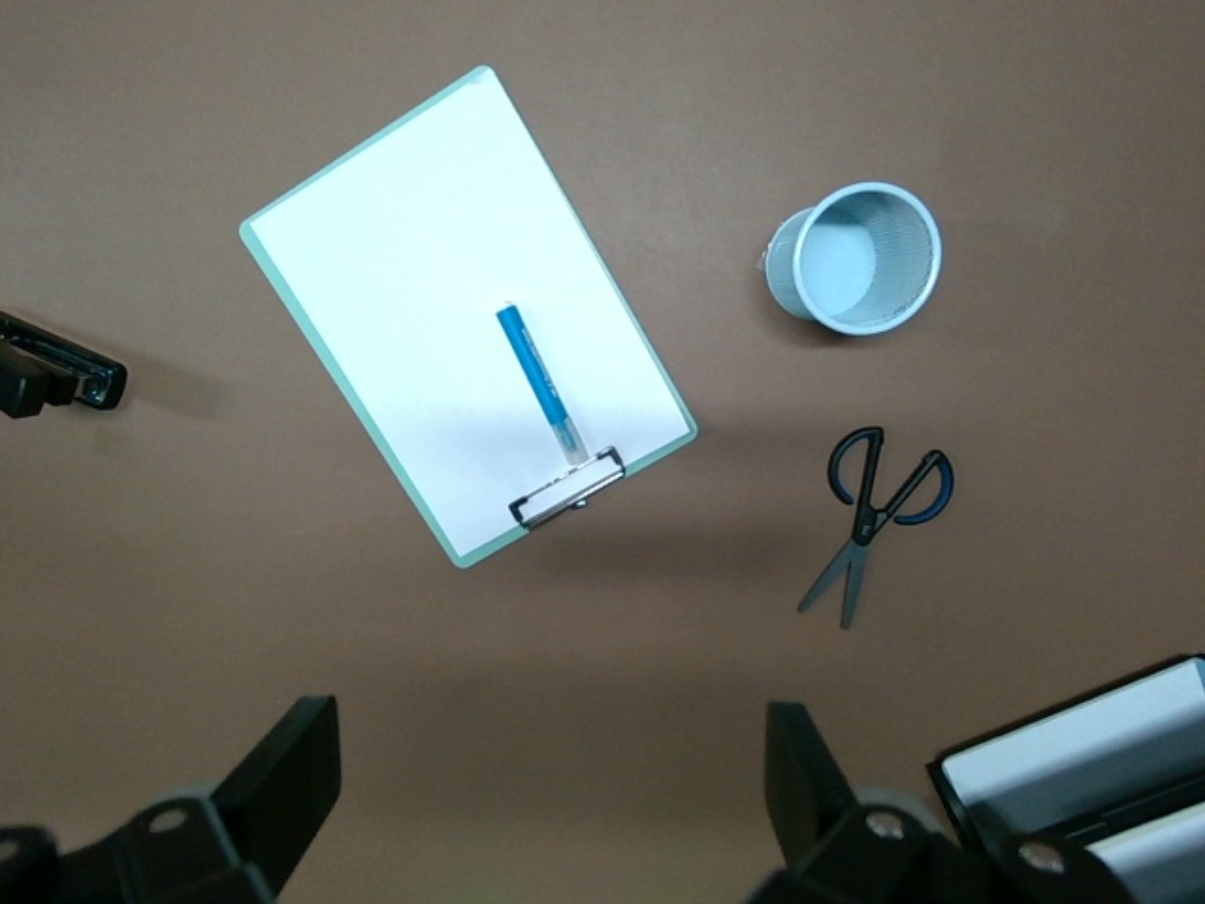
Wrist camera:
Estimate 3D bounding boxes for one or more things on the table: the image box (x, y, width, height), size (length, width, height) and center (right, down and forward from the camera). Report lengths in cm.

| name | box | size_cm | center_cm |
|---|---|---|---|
| white mesh pen cup | [764, 183, 177, 152] | [9.7, 8.9, 10.2] | [16.0, -12.7, 48.6] |

